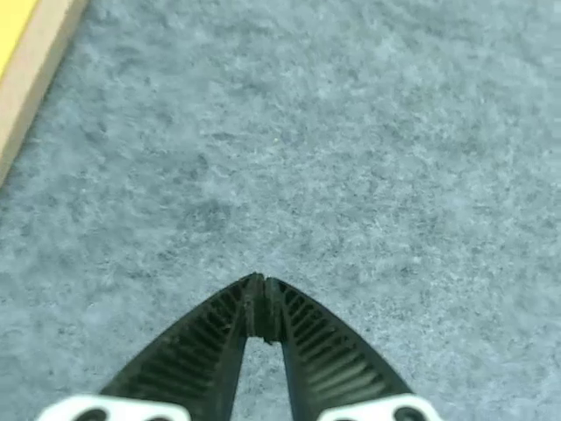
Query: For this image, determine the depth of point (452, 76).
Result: 154 millimeters
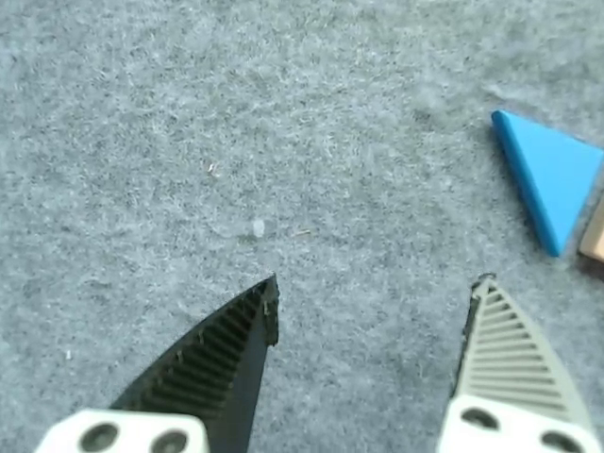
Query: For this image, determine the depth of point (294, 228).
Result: 142 millimeters
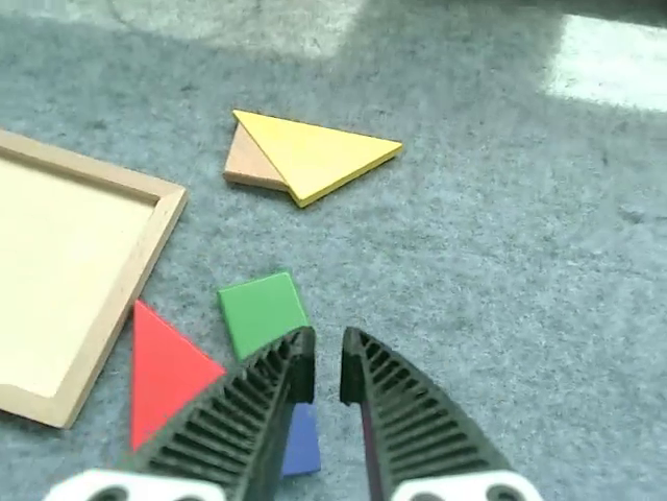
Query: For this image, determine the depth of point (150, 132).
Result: 257 millimeters
